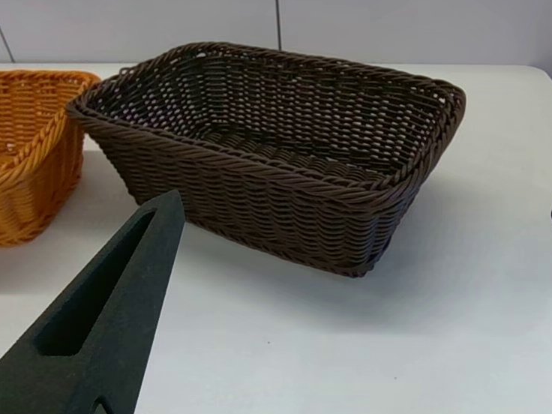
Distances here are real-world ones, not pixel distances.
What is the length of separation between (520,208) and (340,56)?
373 millimetres

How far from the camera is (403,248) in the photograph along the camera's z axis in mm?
390

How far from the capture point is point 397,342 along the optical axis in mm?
311

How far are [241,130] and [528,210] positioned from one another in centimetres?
29.9

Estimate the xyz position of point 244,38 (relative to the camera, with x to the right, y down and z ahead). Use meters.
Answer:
(-0.045, -0.241, 0.704)

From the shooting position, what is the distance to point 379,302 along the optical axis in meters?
0.341

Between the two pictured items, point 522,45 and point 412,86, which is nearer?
point 412,86

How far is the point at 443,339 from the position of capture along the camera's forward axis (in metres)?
0.313

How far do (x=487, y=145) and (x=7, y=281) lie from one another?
0.490 m

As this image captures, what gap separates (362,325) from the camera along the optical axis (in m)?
0.323

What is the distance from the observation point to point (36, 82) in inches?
19.45

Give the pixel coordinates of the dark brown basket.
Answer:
(273, 149)

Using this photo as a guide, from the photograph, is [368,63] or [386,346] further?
[368,63]

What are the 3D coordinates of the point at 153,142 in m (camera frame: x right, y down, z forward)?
(-0.087, -0.046, 0.347)

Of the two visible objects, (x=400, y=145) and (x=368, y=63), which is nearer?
(x=400, y=145)

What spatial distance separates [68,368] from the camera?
2.87 inches

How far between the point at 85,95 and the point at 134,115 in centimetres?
5.6

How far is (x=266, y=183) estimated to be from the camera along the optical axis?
31.8cm
